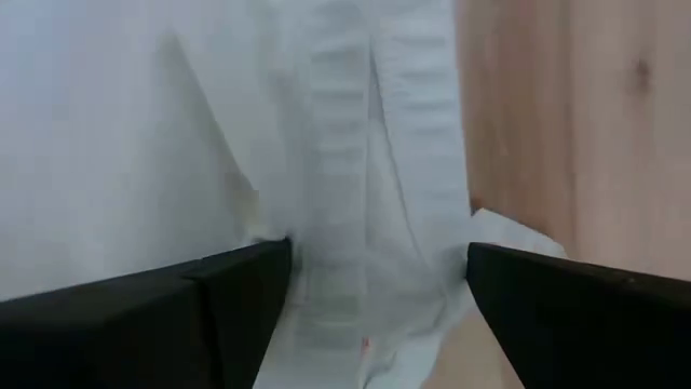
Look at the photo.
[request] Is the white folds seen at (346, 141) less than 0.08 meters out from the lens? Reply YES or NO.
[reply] NO
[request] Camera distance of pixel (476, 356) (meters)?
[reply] Somewhere near 0.150 meters.
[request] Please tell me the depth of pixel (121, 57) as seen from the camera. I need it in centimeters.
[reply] Depth: 10.7 centimeters.
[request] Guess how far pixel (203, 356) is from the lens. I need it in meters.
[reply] It's 0.064 meters away.
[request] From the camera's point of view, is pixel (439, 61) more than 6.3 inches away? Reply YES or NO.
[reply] NO
